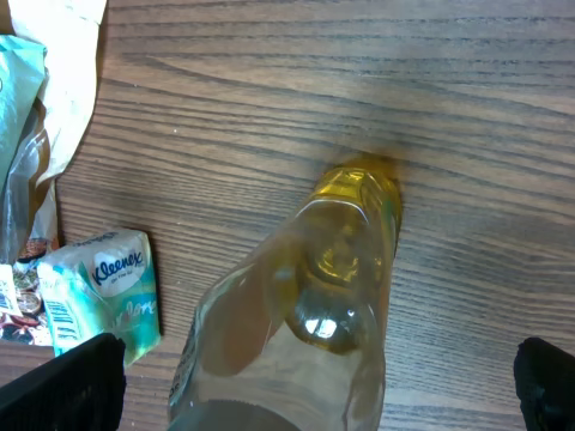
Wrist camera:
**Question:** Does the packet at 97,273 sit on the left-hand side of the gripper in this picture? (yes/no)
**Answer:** Yes.

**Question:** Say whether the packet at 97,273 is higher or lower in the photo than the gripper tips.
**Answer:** Higher.

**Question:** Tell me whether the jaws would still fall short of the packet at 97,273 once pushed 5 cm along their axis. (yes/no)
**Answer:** Yes.

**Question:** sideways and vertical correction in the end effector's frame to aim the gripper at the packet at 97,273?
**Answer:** 11.3 cm to the left / 3.3 cm down.

